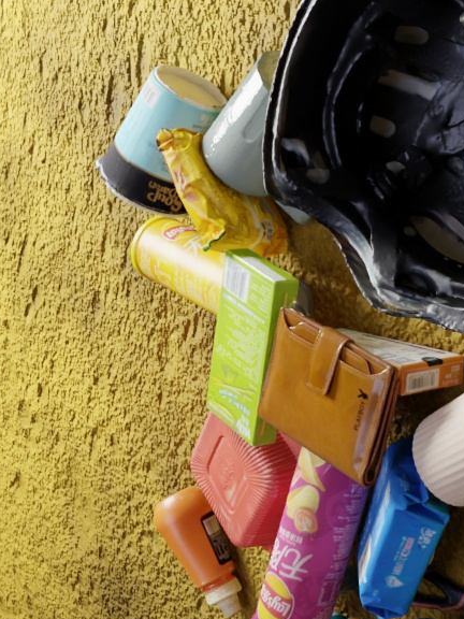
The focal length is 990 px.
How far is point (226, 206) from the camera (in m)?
0.892
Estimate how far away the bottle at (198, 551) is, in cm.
109.8
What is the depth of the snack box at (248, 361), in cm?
86.9
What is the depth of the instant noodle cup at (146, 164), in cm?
97.9
